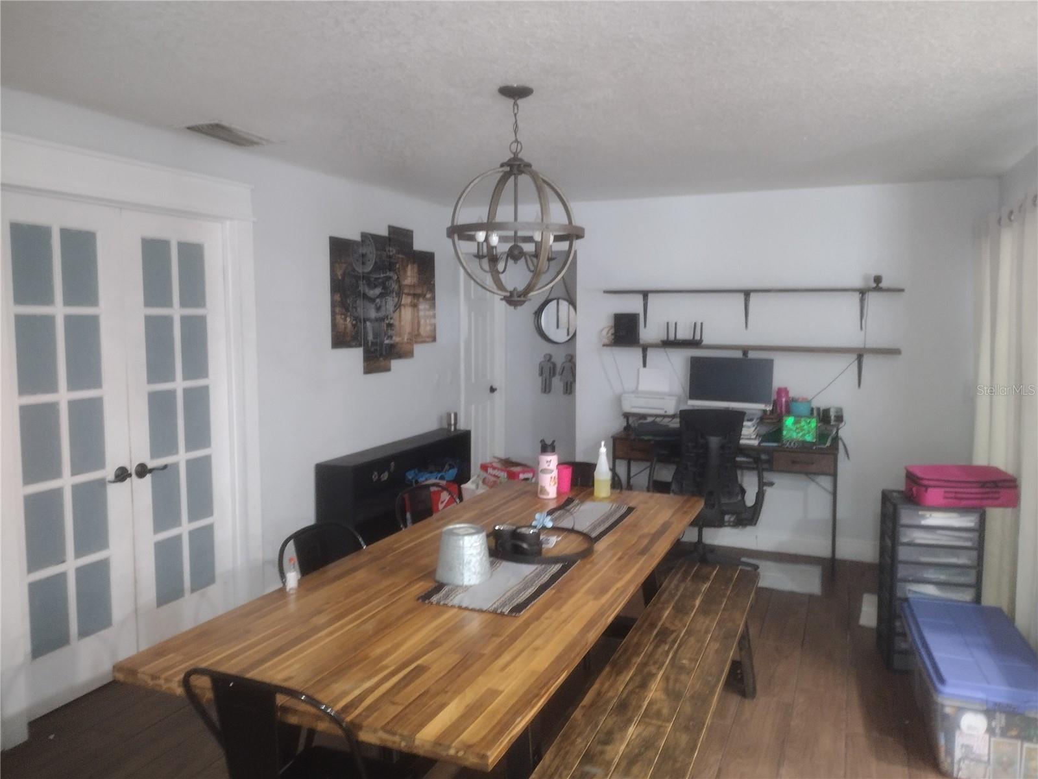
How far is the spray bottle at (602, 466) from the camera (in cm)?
384.3
